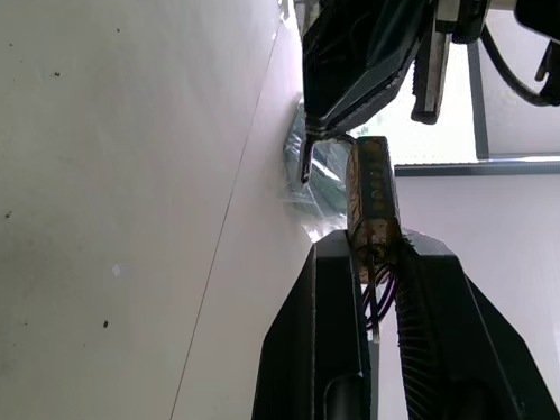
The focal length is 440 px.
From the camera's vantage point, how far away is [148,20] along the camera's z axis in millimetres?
273

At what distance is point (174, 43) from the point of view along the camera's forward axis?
0.305 meters

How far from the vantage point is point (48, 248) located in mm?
191

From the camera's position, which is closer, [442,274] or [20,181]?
[442,274]

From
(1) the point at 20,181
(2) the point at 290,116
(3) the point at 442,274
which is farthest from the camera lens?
(2) the point at 290,116

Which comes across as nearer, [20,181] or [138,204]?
[20,181]

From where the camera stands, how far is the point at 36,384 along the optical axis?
18.1 cm

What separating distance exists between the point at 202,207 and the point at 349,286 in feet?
0.911

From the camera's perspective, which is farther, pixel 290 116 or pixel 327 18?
pixel 290 116

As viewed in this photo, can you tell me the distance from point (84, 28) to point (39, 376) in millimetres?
160

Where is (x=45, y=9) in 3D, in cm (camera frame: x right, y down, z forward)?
(-10.0, -8.5, 19.0)

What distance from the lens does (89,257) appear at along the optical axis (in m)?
0.217

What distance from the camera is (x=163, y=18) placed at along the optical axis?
290 mm

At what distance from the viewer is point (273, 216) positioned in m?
0.505

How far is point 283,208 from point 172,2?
11.13 inches

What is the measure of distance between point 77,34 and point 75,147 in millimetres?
54

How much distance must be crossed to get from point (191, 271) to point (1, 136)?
173 millimetres

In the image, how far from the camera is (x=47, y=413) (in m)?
0.187

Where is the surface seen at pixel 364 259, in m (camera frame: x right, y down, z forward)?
(0.018, 0.010, 0.091)

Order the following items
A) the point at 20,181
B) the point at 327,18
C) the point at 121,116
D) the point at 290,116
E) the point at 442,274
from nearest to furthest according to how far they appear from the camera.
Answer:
the point at 442,274
the point at 327,18
the point at 20,181
the point at 121,116
the point at 290,116

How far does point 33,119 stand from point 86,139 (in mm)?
34

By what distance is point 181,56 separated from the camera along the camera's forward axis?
31.7 centimetres

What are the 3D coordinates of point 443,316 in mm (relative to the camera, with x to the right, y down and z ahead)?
(25, 16, 65)
